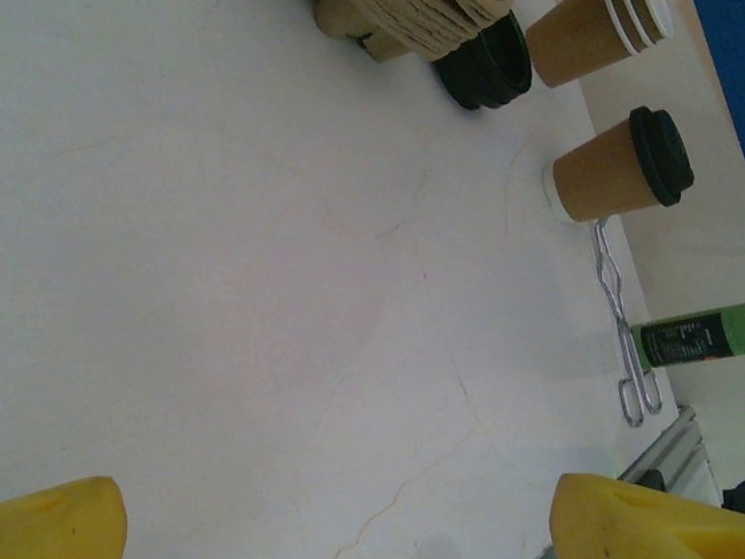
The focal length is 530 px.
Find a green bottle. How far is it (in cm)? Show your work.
Position in the image: (721, 333)
Opposite edges: (693, 315), (700, 359)
Size in the image = √((700 - 693)² + (359 - 315)²) = 45 px
Real size ≈ 4.5 cm
Depth = focal length × real size / size in the image = 530 × 4.5 / 45 = 53.0 cm
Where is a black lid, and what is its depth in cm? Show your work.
Position in the image: (662, 153)
Opposite edges: (646, 108), (677, 202)
Size in the image = √((677 - 646)² + (202 - 108)²) = 99 px
Real size ≈ 8.3 cm
Depth = focal length × real size / size in the image = 530 × 8.3 / 99 = 44.4 cm
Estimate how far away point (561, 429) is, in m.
0.401
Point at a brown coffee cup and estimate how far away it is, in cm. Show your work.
Position in the image: (631, 167)
Opposite edges: (601, 133), (631, 210)
Size in the image = √((631 - 601)² + (210 - 133)²) = 83 px
Real size ≈ 7.3 cm
Depth = focal length × real size / size in the image = 530 × 7.3 / 83 = 46.6 cm
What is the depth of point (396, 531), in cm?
25.8
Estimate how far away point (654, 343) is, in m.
0.543
